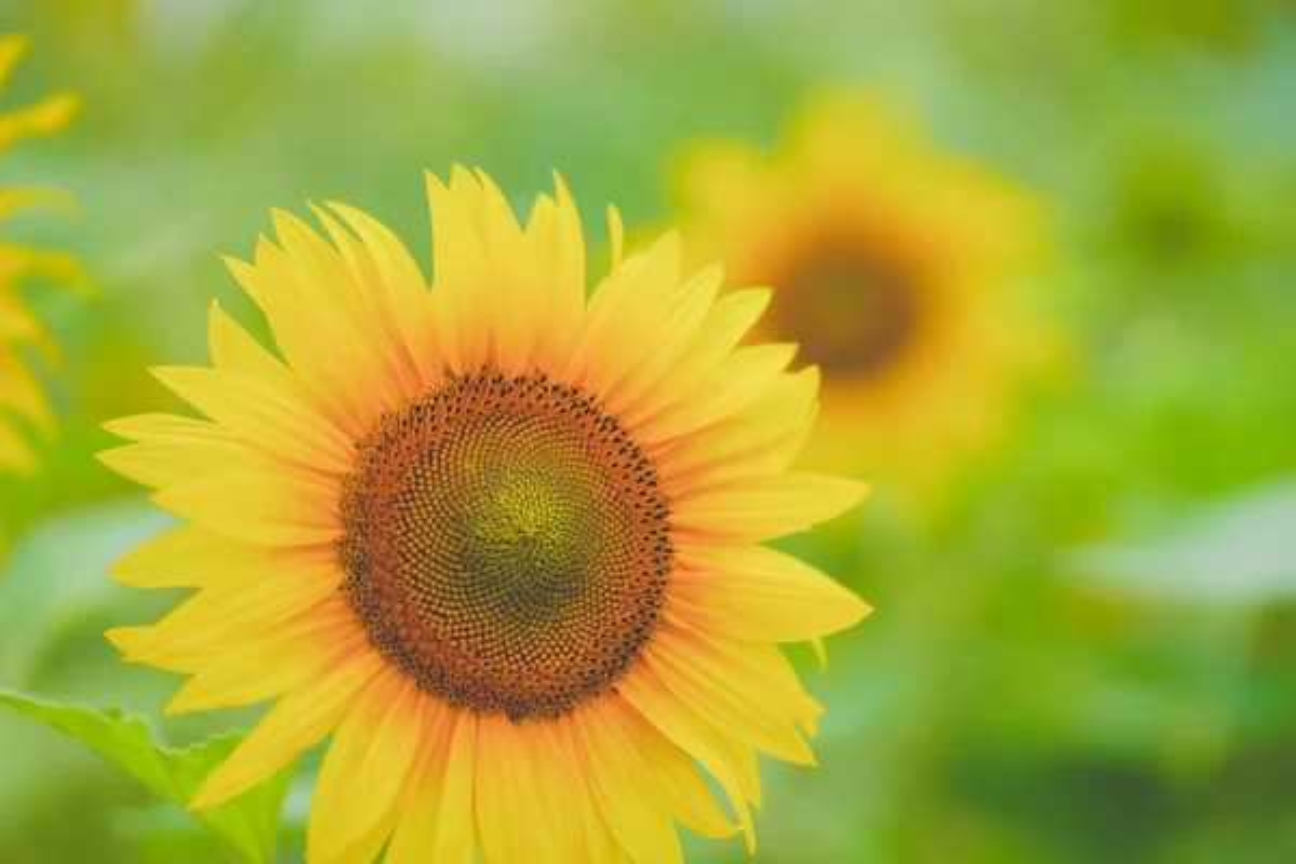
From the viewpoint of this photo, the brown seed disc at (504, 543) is 62.0cm away.
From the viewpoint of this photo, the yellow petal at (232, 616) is 57.9cm away.
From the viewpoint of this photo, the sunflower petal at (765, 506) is 63.2cm away.
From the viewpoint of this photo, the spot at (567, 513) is 63.2cm away.
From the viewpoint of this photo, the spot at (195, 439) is 57.7cm away.
